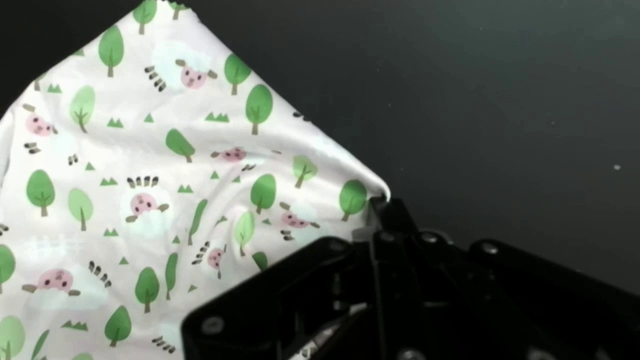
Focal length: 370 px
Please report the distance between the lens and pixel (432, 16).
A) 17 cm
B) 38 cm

A

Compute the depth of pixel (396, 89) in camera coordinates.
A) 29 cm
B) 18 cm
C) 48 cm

B

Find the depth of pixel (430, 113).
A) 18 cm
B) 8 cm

A

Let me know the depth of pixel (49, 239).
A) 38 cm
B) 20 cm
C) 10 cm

B

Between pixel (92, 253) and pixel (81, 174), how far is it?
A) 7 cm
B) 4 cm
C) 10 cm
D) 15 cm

B

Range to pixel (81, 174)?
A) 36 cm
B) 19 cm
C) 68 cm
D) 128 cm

B

